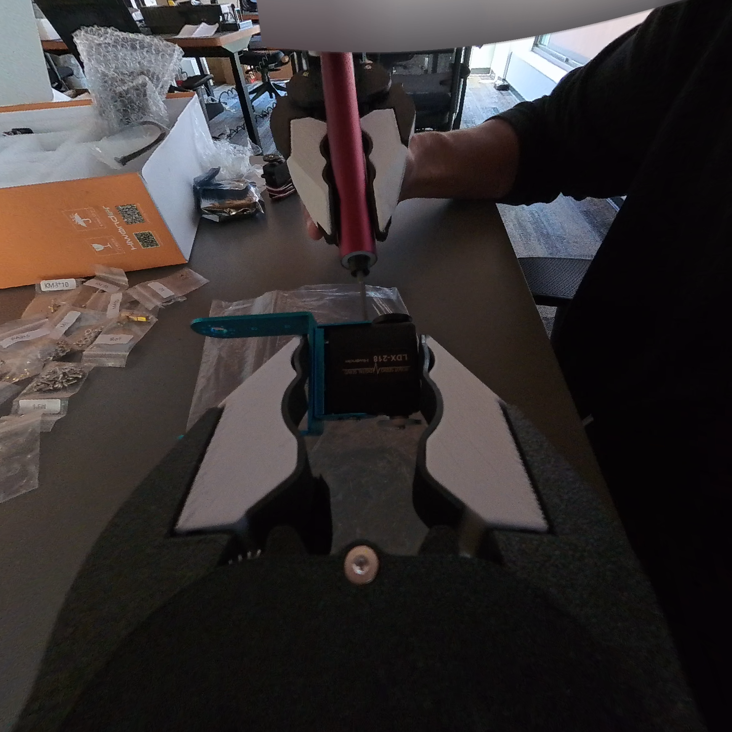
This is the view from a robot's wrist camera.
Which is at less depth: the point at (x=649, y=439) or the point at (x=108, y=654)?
point at (x=108, y=654)
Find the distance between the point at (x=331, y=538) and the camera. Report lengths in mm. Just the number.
164
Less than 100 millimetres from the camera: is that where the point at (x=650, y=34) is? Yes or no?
no
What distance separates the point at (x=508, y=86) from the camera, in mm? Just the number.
3902
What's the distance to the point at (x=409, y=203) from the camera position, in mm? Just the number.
403
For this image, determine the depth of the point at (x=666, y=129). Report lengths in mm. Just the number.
223
